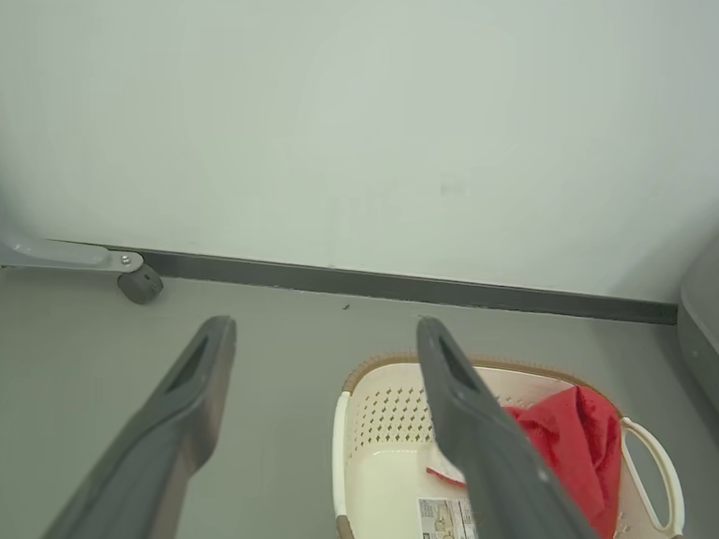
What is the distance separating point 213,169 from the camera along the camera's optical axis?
628mm

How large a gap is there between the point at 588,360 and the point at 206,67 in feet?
2.23

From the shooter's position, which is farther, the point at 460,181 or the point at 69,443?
the point at 460,181

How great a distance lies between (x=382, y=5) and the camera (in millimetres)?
517

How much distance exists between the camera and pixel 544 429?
1.524ft

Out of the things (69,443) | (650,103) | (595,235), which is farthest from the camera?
(595,235)

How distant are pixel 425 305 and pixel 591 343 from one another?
0.27m

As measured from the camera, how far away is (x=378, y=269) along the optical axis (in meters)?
0.74

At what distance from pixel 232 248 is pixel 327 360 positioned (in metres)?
0.23

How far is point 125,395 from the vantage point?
1.815 feet

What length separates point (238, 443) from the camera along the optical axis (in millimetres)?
526

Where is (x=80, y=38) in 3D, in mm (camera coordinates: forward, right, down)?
(524, -325, -270)

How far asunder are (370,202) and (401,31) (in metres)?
0.22

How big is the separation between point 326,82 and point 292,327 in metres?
0.34

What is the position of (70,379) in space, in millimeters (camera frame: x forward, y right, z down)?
(560, -381, 144)

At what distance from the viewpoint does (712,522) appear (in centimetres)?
54.2

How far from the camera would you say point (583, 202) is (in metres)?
0.66

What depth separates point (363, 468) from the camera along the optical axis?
1.724 feet

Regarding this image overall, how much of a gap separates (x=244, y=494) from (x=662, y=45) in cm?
68.3

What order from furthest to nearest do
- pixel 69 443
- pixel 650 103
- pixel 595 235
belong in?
pixel 595 235 > pixel 650 103 > pixel 69 443

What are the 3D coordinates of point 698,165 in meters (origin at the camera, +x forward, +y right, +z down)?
(0.627, 0.439, -0.134)

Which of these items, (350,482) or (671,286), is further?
(671,286)
